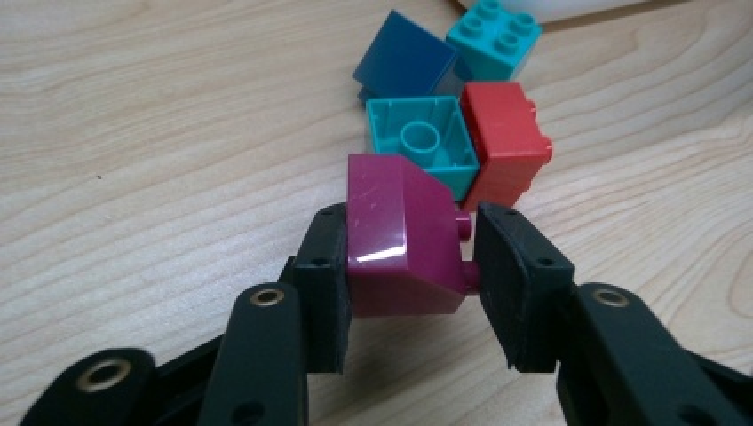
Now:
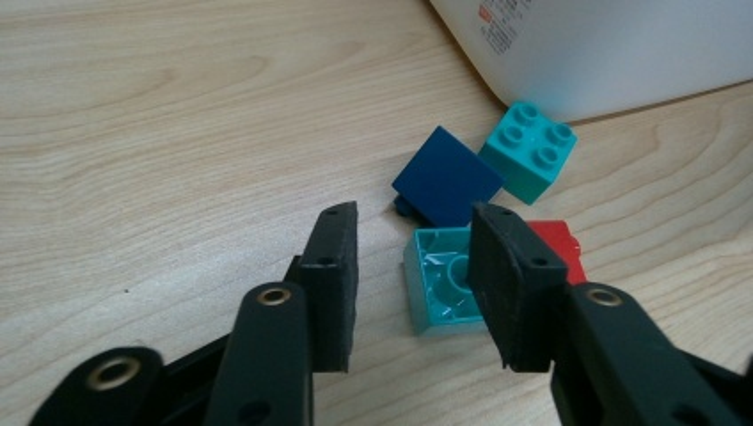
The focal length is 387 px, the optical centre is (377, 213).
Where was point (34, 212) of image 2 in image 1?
[17, 116]
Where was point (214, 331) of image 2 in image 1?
[180, 208]
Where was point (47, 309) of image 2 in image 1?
[26, 193]
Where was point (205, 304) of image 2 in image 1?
[173, 187]
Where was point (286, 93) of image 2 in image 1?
[257, 15]
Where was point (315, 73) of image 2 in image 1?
out of view
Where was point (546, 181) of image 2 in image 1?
[508, 66]
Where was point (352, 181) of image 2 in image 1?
[319, 85]
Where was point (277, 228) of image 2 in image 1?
[245, 124]
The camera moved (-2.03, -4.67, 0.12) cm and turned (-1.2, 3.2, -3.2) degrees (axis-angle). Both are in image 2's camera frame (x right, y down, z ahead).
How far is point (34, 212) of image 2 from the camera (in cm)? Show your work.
In image 1: (17, 116)
Lens distortion: small
Corrected for the turn = (17, 116) rotated by (1.2, -3.2, 3.2) degrees = (-21, 80)
Disparity in y = 80 - 212 = -132 px
Pixels from centre = 80 - 213 = -133 px
Depth = (focal length * move down - pixels from centre * move ahead) / disparity = (387 * (-4.67) - (-133) * 0.12) / (-132) = (-1807.29 - (-15.96)) / (-132) = -1791.33 / (-132) = 13.6 cm
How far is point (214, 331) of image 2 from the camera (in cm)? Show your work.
In image 1: (180, 208)
Lens distortion: small
Corrected for the turn = (180, 208) rotated by (1.2, -3.2, 3.2) degrees = (153, 188)
Disparity in y = 188 - 331 = -143 px
Pixels from centre = 188 - 213 = -25 px
Depth = (focal length * move down - pixels from centre * move ahead) / disparity = (387 * (-4.67) - (-25) * 0.12) / (-143) = (-1807.29 - (-3)) / (-143) = -1804.29 / (-143) = 12.6 cm
